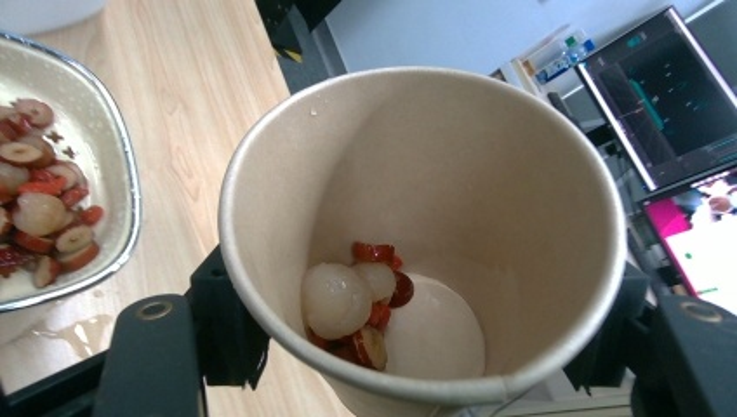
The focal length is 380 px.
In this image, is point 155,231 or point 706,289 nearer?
point 155,231

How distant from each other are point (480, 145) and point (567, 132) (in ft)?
0.085

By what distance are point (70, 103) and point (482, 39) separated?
4.668 ft

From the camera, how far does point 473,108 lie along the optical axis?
0.313 feet

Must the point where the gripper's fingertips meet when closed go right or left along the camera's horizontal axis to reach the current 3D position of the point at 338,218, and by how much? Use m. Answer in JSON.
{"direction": "left", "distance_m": 0.019}

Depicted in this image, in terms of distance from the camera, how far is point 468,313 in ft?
0.479

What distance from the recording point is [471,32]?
4.591 feet

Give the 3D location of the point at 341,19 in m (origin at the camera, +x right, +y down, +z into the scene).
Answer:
(-0.123, -0.895, 1.786)

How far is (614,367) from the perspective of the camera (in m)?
0.074

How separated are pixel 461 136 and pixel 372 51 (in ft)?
5.641

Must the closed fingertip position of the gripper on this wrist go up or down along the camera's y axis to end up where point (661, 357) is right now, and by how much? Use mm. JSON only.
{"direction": "down", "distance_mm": 17}

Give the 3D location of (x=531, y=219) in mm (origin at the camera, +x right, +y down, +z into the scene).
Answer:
(41, 3, 94)

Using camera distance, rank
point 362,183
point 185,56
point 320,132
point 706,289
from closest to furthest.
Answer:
1. point 320,132
2. point 362,183
3. point 185,56
4. point 706,289

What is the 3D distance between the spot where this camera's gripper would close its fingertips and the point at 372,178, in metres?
0.022

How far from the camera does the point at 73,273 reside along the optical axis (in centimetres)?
18.0

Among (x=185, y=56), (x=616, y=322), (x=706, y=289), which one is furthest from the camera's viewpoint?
(x=706, y=289)

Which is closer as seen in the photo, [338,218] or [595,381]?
[595,381]

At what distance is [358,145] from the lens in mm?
110

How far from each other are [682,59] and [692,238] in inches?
26.12

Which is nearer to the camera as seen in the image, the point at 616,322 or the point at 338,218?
the point at 616,322

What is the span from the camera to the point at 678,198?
4.640ft

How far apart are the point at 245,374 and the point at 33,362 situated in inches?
10.16

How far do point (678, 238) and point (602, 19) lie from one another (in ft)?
2.843

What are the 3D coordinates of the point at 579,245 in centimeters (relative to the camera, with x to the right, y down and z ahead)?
(4.3, 0.8, 7.6)

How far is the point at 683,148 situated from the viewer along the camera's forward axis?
1392 mm

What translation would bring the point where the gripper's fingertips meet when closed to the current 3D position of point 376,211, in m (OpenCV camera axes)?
(-0.006, -0.006, 0.028)

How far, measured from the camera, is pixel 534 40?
1281 mm
